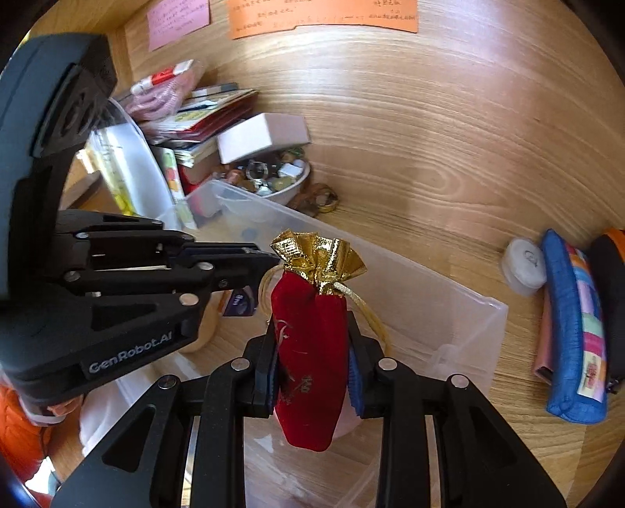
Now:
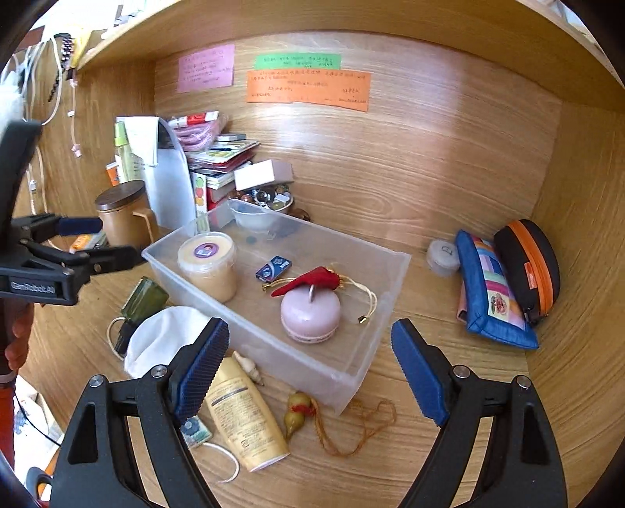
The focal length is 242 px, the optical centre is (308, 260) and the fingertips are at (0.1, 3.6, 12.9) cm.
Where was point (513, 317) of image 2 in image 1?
[597, 389]
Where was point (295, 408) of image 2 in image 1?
out of view
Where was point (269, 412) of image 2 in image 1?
out of view
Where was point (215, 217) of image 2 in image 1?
[198, 204]
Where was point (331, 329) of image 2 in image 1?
[351, 428]
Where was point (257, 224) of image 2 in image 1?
[254, 214]
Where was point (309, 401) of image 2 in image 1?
out of view
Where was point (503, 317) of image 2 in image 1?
[590, 392]
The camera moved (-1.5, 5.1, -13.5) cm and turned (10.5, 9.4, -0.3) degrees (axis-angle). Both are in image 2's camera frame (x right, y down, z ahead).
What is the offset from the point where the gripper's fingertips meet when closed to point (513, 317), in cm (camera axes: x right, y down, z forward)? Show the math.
Same point in image 1: (597, 389)
Lens distortion: too large to triangulate
Estimated depth ≈ 20.7 cm
Right of the camera ≈ 24.6 cm
Down from the camera ≈ 6.9 cm
From the fingertips = (right, down, depth) − fingertips = (24.6, 6.9, 20.7) − (0.1, 3.6, 12.9) = (24.5, 3.3, 7.8) cm
Is that point where the fingertips would close? no
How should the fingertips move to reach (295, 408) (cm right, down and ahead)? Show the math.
Same point in image 1: out of view, so can't triangulate
Estimated depth ≈ 17.3 cm
Right of the camera ≈ -1.1 cm
Down from the camera ≈ 12.3 cm
From the fingertips = (right, down, depth) − fingertips = (-1.1, 12.3, 17.3) − (0.1, 3.6, 12.9) = (-1.2, 8.7, 4.4) cm
Is that point where the fingertips would close? no
